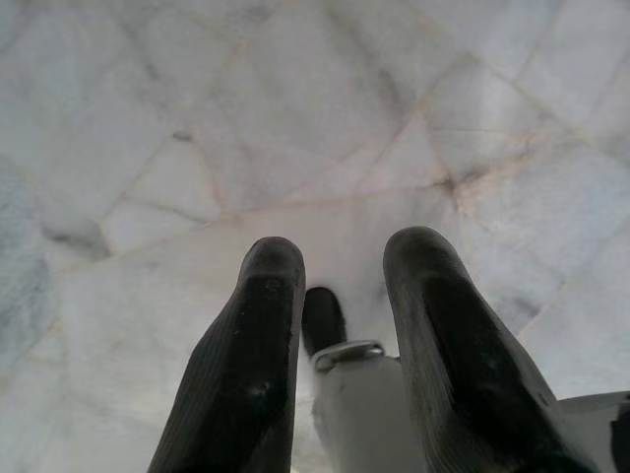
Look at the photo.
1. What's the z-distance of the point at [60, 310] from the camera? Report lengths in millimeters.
approx. 658 mm
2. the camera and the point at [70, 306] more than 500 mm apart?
yep
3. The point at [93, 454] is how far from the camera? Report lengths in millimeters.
approx. 646 mm
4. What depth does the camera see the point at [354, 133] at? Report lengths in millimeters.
approx. 685 mm
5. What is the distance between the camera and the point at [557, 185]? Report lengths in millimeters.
approx. 697 mm
